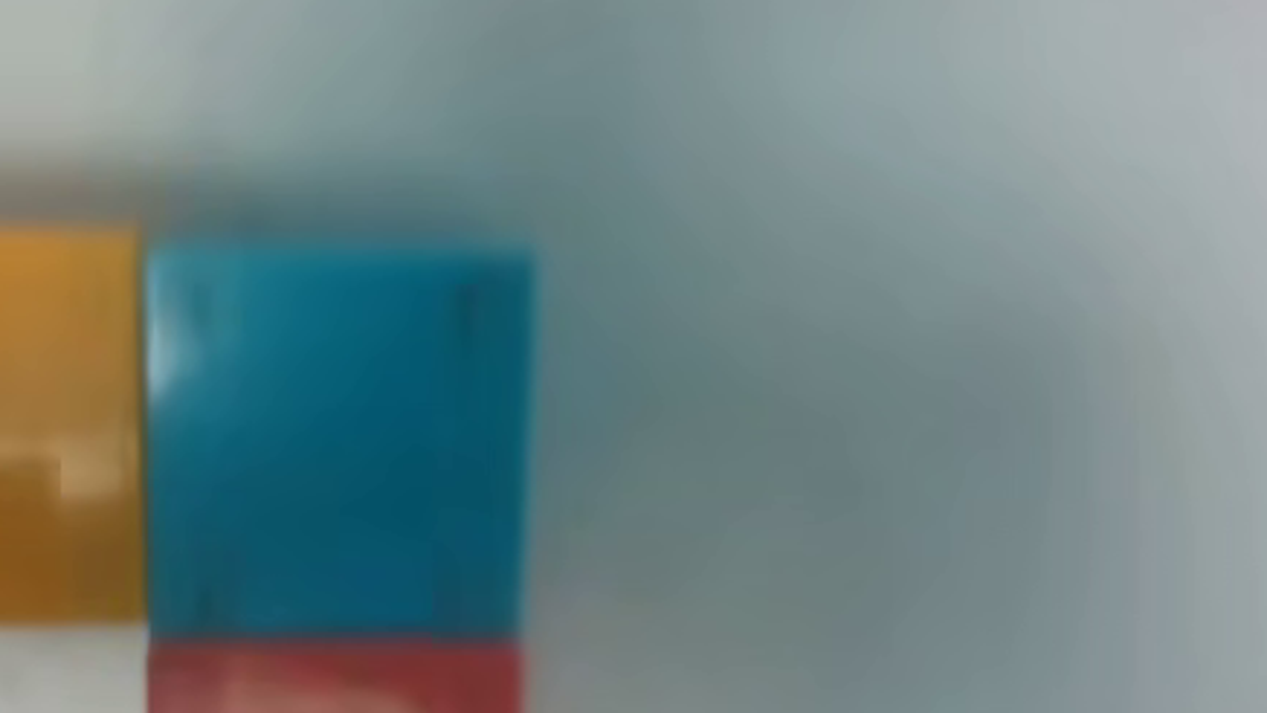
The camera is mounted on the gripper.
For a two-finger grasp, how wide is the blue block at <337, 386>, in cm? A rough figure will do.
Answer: Approx. 4 centimeters
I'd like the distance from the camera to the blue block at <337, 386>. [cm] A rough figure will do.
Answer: Approx. 19 centimeters
